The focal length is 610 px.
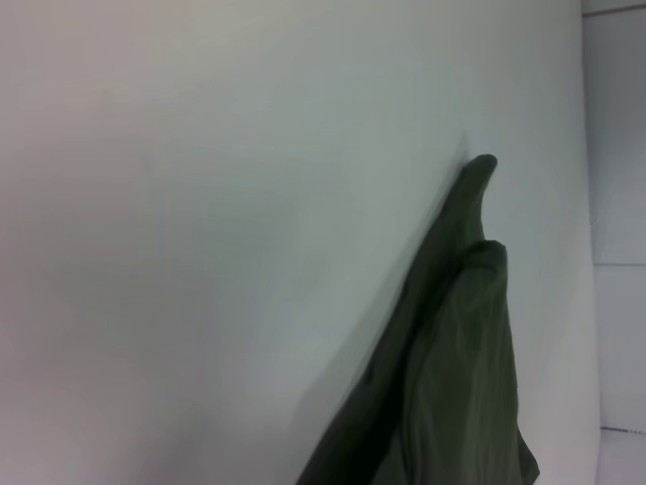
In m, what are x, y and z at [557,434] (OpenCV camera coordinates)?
(0.255, 0.199, 0.655)

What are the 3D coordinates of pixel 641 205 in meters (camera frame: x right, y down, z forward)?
(0.467, -0.059, 0.891)

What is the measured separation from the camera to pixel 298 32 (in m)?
0.189

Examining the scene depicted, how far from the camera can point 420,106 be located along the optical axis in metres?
0.289

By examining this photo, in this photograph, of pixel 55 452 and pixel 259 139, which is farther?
pixel 259 139

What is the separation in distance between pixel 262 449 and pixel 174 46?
109mm

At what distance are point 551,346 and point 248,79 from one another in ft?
1.773

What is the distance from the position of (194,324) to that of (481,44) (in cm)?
30.8

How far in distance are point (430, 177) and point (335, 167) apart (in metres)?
0.104

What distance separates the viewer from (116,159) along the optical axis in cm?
12.6

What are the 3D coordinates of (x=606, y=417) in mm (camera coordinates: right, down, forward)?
(522, 309, 1118)

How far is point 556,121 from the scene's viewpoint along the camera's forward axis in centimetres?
63.8

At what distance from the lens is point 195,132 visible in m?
0.147

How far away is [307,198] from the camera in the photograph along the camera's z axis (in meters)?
0.195

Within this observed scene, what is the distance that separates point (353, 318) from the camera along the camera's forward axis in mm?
227

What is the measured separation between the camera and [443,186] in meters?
0.322

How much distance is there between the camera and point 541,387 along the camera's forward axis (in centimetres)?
57.4

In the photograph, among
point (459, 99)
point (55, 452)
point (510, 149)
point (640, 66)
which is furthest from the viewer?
point (640, 66)

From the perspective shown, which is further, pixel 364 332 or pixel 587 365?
pixel 587 365

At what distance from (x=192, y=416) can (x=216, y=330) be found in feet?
0.070

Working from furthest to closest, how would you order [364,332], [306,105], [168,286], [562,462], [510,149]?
[562,462]
[510,149]
[364,332]
[306,105]
[168,286]

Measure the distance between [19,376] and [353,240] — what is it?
138 millimetres

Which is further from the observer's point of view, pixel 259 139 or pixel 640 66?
pixel 640 66
